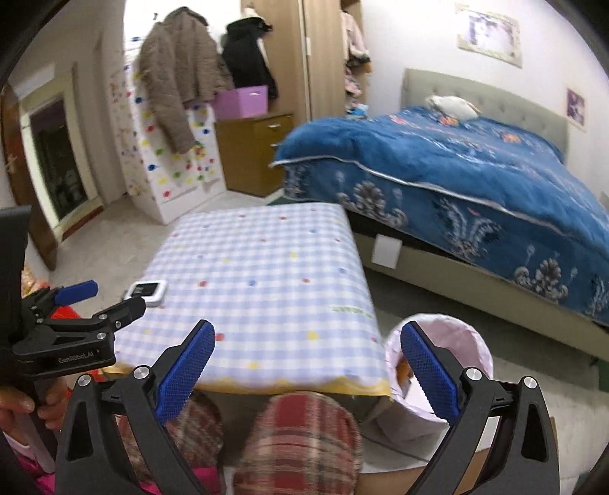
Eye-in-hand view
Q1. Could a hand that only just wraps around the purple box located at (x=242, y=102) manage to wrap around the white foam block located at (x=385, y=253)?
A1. yes

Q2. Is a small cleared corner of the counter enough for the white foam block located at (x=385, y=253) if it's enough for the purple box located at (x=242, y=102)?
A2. yes

